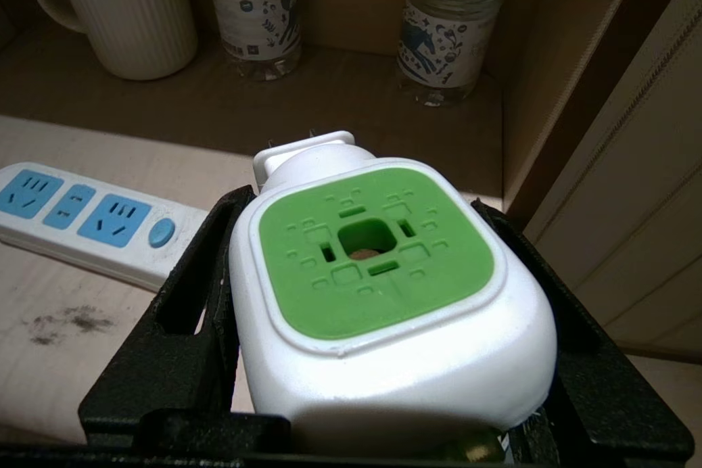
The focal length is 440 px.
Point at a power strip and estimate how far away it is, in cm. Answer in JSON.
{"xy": [113, 230], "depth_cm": 26.7}
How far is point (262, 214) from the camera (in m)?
0.08
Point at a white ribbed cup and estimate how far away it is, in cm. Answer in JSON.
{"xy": [134, 19], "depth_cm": 33.5}
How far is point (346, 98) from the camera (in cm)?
37.5
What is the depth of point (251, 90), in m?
0.38
